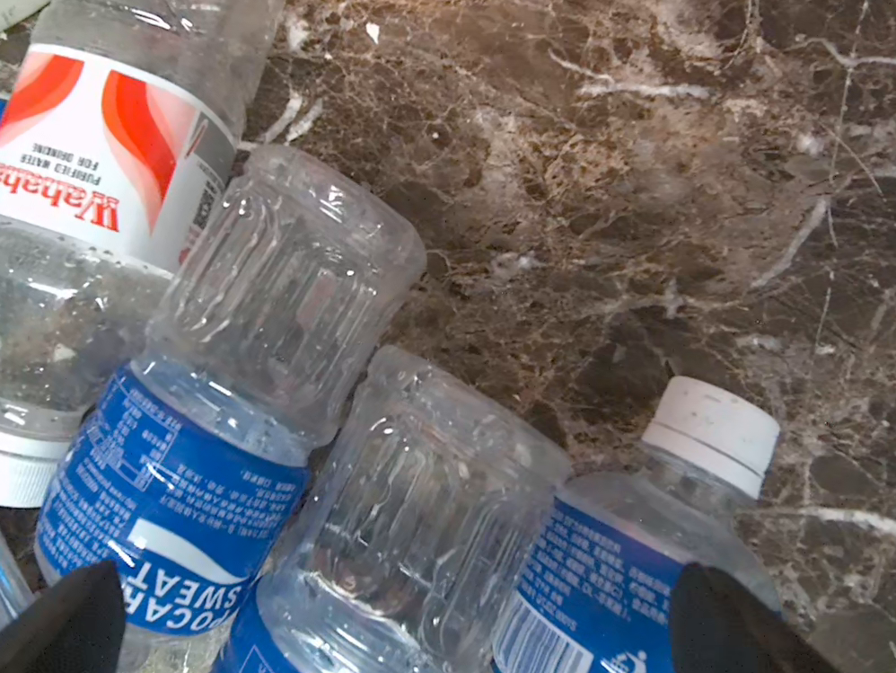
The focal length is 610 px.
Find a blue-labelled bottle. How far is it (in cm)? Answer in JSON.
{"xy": [354, 654], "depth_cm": 14.3}
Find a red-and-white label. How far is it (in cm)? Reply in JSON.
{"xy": [108, 163], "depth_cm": 17.0}
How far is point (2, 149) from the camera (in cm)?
17.2
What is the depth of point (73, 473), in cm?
15.7
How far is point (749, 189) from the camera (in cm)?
22.1
